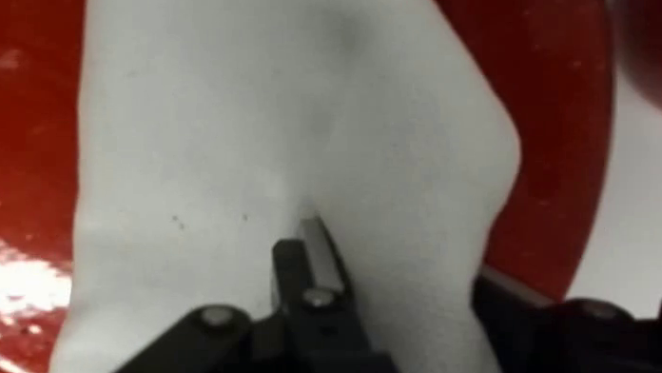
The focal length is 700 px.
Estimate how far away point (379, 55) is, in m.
0.147
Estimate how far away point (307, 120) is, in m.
0.159
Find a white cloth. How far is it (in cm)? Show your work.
Position in the image: (287, 100)
Endpoints: (80, 148), (516, 166)
Span in the image = √((516 − 80)² + (166 − 148)²) = 436 px
Real span ≈ 10.1 cm
Distance from the camera = focal length × real span ÷ span in the image = 700 × 10.1 ÷ 436 = 16.2 cm
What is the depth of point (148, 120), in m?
0.165
